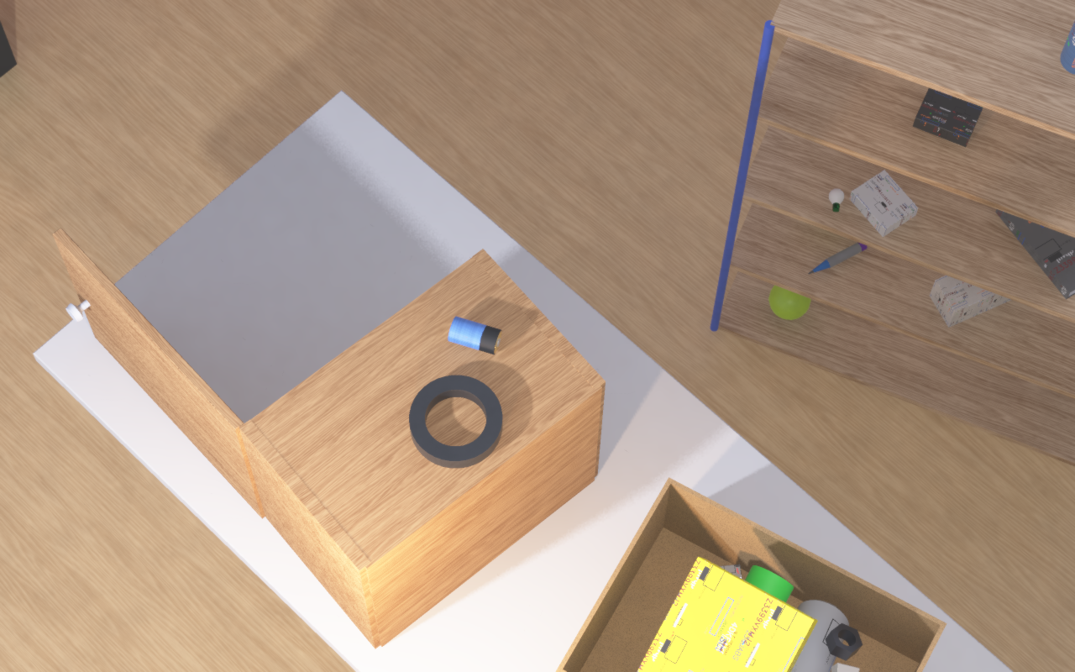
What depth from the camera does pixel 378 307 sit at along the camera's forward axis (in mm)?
3198

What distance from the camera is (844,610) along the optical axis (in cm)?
295.9

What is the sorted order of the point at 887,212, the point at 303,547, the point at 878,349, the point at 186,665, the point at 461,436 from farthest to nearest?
the point at 878,349 → the point at 186,665 → the point at 887,212 → the point at 303,547 → the point at 461,436

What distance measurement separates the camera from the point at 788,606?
2758 mm

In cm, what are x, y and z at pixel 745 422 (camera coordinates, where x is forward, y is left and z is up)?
(412.7, -38.4, -15.9)

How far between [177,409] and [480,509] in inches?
18.50

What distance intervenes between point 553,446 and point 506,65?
174.6 centimetres

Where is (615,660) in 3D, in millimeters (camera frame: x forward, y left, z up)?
(2976, -104, -433)

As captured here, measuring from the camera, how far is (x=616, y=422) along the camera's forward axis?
3.125 meters

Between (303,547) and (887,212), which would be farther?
(887,212)

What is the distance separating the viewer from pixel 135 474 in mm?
4075

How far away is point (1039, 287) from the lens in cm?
365.8

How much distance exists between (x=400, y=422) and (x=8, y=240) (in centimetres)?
174.6

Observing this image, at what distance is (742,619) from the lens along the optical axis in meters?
2.767

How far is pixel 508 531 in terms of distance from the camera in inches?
117.53

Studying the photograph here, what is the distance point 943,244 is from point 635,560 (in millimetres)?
1021

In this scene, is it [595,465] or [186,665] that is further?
[186,665]

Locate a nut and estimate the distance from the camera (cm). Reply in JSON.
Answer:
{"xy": [848, 637], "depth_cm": 287.1}
